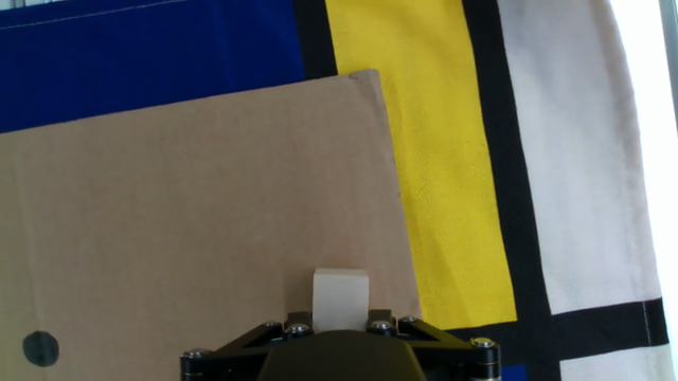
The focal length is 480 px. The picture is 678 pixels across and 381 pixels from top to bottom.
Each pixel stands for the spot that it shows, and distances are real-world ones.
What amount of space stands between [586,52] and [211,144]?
23.5 cm

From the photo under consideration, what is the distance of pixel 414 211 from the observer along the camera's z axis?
29.3 cm

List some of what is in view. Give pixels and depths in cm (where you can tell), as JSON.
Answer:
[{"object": "block", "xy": [340, 297]}, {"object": "cardboard sheet", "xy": [191, 212], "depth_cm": 29.3}]

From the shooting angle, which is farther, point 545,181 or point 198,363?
point 545,181

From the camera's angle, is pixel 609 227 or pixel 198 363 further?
pixel 609 227

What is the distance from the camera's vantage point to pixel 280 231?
11.47 inches

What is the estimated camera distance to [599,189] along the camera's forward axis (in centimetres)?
29.1

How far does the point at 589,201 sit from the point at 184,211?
0.246 m

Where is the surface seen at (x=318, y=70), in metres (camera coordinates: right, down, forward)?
(-0.015, -0.079, 0.297)

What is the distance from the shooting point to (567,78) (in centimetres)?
29.2

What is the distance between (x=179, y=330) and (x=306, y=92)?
0.164 meters

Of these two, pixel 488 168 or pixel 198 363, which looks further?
pixel 488 168

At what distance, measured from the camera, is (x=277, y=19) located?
29.8 centimetres

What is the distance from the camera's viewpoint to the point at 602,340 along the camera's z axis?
290 millimetres

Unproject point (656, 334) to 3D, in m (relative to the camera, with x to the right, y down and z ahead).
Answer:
(0.189, 0.083, 0.289)

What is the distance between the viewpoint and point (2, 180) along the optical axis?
0.296m

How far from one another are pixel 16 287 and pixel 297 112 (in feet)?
0.667

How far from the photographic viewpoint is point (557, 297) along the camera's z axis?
291mm
